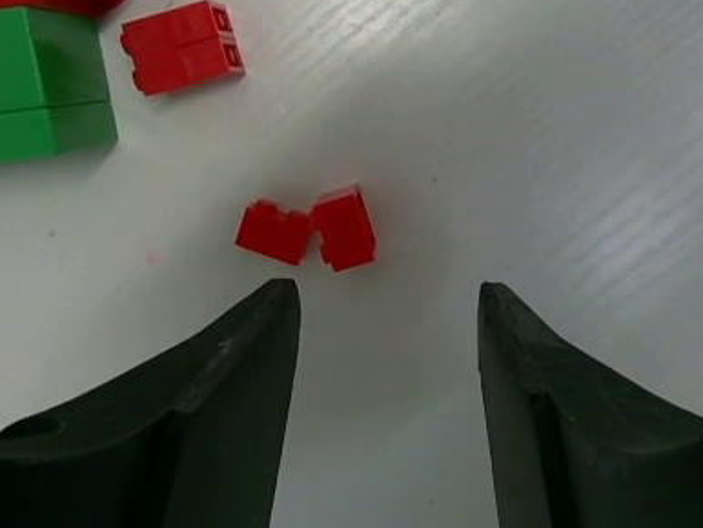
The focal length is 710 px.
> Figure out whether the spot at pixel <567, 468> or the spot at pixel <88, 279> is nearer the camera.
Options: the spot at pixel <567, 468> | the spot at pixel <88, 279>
the spot at pixel <567, 468>
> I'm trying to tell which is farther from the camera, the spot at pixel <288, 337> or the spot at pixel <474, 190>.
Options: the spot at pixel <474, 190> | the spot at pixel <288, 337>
the spot at pixel <474, 190>
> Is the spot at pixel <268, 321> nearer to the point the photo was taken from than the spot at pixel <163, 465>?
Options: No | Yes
No
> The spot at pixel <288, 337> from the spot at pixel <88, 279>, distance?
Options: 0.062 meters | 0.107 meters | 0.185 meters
0.062 meters
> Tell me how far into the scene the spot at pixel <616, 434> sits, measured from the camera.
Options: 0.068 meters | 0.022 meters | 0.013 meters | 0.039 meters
0.068 meters
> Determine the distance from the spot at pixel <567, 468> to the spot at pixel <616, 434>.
0.009 meters
